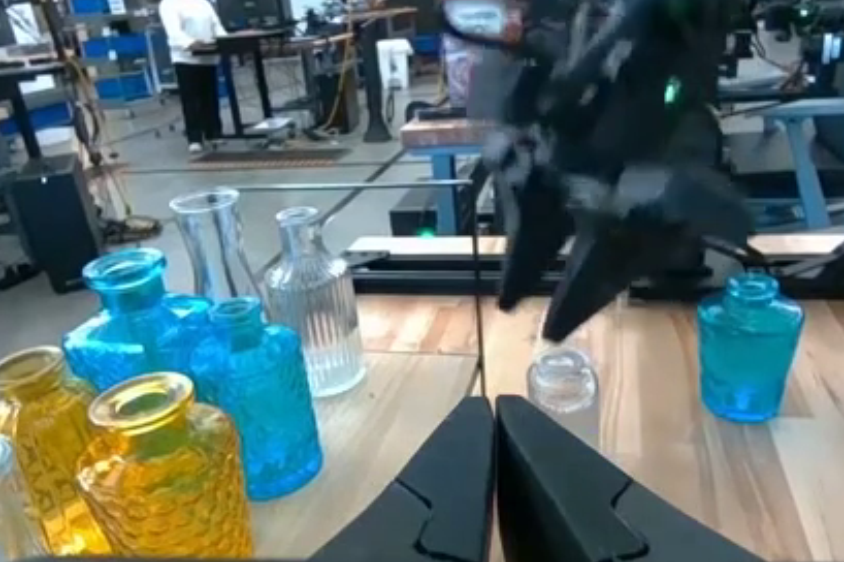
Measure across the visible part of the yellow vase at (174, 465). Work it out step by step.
Physical size ≈ 7.1 cm
Endpoints: (79, 465), (240, 465)
Size in the image = 240 - 79 = 161 px
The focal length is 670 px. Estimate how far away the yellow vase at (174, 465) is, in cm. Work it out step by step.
Distance = focal length × physical size / size in the image = 670 × 7.1 / 161 = 29.5 cm
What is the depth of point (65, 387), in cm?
32.1
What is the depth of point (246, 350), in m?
0.375
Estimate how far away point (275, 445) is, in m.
0.380
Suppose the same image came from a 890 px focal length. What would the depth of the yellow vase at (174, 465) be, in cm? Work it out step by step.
Distance = focal length × physical size / size in the image = 890 × 7.1 / 161 = 39.2 cm
